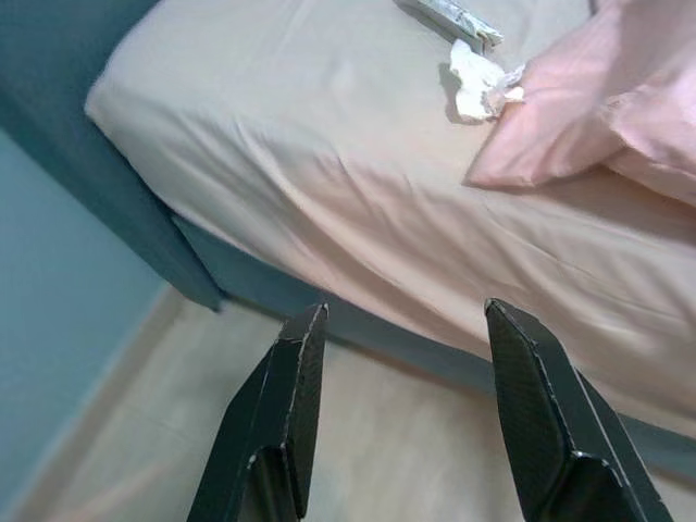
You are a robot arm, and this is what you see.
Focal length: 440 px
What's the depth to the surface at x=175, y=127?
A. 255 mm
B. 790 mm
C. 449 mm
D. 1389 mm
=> C
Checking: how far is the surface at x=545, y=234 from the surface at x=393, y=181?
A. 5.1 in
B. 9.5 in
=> A
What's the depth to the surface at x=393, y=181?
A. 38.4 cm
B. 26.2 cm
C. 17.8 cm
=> A
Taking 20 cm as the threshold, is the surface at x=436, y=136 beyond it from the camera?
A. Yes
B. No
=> A
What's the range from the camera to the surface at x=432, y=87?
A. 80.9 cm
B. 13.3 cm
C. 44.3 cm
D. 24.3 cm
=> C
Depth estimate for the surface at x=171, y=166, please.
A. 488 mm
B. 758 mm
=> A
